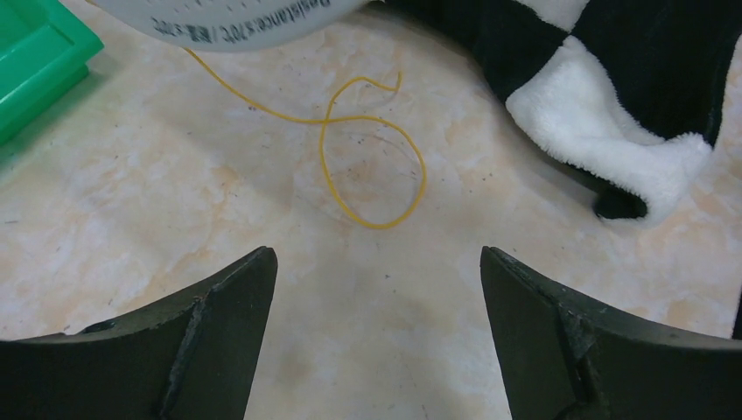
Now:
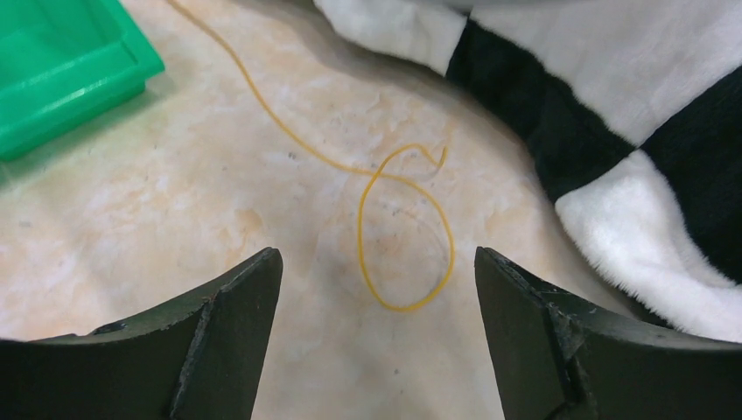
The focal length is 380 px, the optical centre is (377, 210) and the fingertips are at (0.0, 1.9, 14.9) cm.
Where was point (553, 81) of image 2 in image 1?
out of view
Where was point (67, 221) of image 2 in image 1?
[52, 211]
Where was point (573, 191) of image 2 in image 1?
[519, 88]
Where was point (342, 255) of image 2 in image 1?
[319, 188]
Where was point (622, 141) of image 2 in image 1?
[555, 28]
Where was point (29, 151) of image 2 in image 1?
out of view
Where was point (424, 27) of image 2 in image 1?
out of view
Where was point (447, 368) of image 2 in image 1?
[431, 264]
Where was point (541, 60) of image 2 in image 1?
out of view
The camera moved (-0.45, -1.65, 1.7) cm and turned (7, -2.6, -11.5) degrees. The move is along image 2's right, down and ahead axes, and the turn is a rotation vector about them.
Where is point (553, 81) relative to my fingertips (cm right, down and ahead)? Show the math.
Same point in image 1: out of view, so can't triangulate
Estimated depth: about 23.3 cm
Right of the camera = (x - centre x) * depth / focal length = (553 - 377) * 23.3 / 380 = 10.8 cm
Down from the camera = (y - centre y) * depth / focal length = (81 - 210) * 23.3 / 380 = -7.9 cm
From the fingertips = (right, down, depth) - fingertips = (10.8, -7.9, 23.3) - (0.0, 1.9, 14.9) = (10.8, -9.8, 8.4) cm
Would closing now pinch that exact spot? no
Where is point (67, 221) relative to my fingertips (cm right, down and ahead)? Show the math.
Same point in image 1: (52, 211)
Lens distortion: small, but there's too little parallax to triangulate reliably
Estimated depth: about 21.8 cm
Right of the camera: about -18.0 cm
Down from the camera: about 0.7 cm
From the fingertips = (right, down, depth) - fingertips = (-18.0, 0.7, 21.8) - (0.0, 1.9, 14.9) = (-18.0, -1.2, 6.9) cm
Would closing now pinch that exact spot? no
